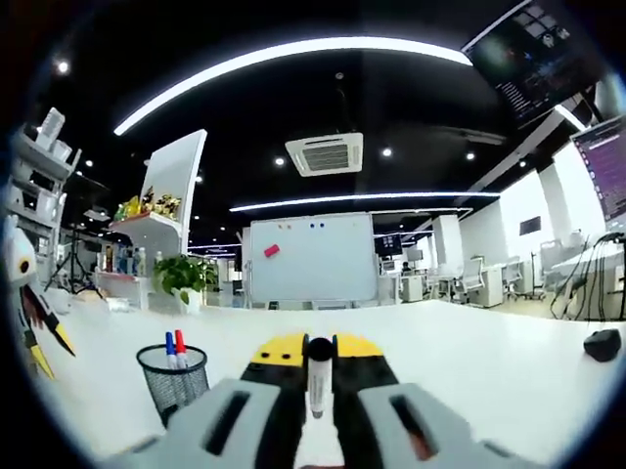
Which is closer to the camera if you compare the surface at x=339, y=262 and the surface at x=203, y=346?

the surface at x=203, y=346

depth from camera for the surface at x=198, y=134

4.2 ft

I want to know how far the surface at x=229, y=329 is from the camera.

2.0 ft

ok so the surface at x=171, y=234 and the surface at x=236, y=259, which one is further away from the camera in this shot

the surface at x=236, y=259

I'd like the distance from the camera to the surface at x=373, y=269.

4.4 ft

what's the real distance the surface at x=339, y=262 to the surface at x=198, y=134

4.9 ft

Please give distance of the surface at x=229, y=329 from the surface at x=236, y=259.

17.1 ft

